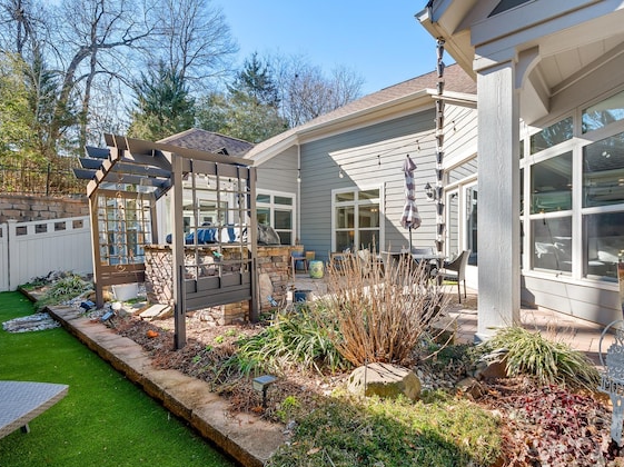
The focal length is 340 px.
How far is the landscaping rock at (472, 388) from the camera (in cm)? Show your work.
Edges: (456, 388), (485, 388)
Real size ≈ 19.9 cm
Size in pixels = 485 − 456 = 29 px
Distance = focal length × real size / size in pixels = 340 × 19.9 / 29 = 233.3 cm
